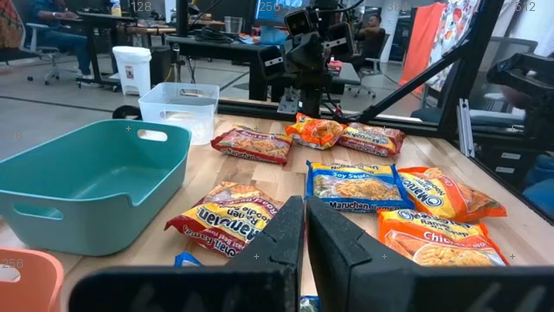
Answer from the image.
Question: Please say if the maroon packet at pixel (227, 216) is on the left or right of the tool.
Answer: Pretty sure it's left.

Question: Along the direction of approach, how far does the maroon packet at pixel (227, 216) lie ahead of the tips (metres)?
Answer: I'd say 0.170 m.

